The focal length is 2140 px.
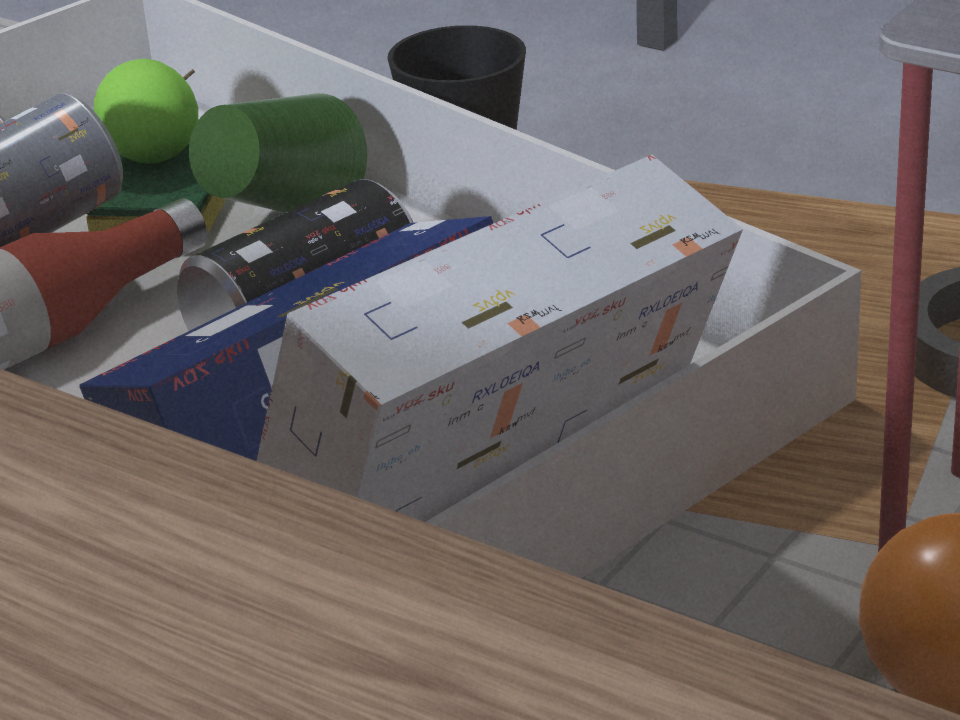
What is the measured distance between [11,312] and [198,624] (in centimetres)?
60.3

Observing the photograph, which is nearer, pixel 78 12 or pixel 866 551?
pixel 866 551

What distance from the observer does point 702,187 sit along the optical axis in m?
1.290

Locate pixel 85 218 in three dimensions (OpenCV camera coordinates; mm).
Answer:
(-238, -85, 1295)

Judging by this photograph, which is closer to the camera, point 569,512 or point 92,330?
point 569,512

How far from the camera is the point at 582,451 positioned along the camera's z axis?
940 mm

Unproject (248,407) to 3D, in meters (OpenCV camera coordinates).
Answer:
(-0.107, 0.022, 0.989)

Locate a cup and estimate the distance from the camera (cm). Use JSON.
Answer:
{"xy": [278, 150], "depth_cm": 120.0}

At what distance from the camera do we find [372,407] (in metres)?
0.808

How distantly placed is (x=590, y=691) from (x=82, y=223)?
0.872 metres

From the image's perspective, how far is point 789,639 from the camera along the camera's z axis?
92.9cm

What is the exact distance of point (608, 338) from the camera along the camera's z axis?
2.971 ft

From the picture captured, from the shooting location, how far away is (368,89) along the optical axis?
1280 mm

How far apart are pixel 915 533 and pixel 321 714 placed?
1.307ft

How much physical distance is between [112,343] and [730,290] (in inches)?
13.22

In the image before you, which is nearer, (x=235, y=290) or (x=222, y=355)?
(x=222, y=355)

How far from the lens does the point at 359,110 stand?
129.6cm

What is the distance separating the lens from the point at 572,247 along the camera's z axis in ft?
2.936
